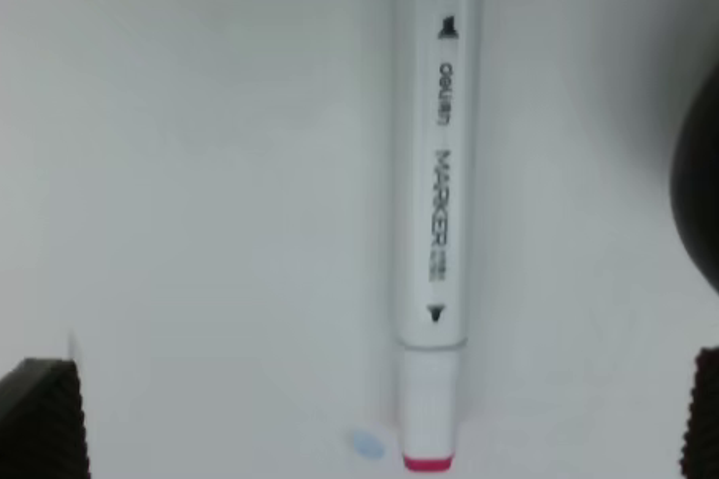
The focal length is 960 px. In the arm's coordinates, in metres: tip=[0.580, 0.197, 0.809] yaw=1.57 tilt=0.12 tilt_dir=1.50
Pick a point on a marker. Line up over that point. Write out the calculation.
Marker: pixel (435, 127)
Going straight down, the gripper lands at: (334, 155)
Error right in the picture ≈ 0.018 m
Error up in the picture ≈ 0.010 m
Picture right, in the arm's axes = (cos(yaw), sin(yaw)) = (cos(1.57), sin(1.57)) = (0.001, 1.000)
Picture up, in the arm's axes = (-sin(yaw), cos(yaw)) = (-1.000, 0.001)
Move = error right × picture right + error up × picture up = 0.018 × (0.001, 1.000) + 0.010 × (-1.000, 0.001) = (-0.010, 0.018) m
Goal = tip + move = (0.580, 0.197) + (-0.010, 0.018) = (0.570, 0.215) m
Distance to move = √((-0.010)² + 0.018²) = 0.021 m
Lined up before the move (within 0.02 m)? 0.021 ≥ 0.02, so no
